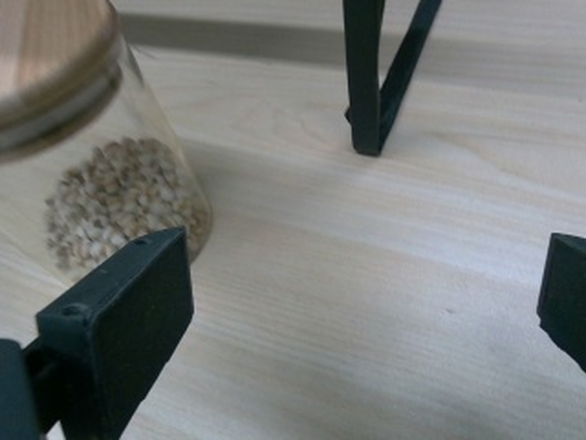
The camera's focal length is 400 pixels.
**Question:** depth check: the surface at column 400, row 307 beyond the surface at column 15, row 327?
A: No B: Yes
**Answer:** A

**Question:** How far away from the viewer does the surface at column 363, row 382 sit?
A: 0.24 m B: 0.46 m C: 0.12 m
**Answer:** C

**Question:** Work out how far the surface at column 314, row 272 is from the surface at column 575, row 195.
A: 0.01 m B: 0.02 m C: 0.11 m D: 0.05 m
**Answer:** C

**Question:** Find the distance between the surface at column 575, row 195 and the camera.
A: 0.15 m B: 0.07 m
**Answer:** A

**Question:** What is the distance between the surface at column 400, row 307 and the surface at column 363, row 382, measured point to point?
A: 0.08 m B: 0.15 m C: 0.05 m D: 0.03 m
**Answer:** D

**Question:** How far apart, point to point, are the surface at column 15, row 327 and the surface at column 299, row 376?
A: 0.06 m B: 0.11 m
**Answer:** B

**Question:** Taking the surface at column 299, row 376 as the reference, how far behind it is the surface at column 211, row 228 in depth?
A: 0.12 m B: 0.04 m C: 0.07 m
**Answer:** B

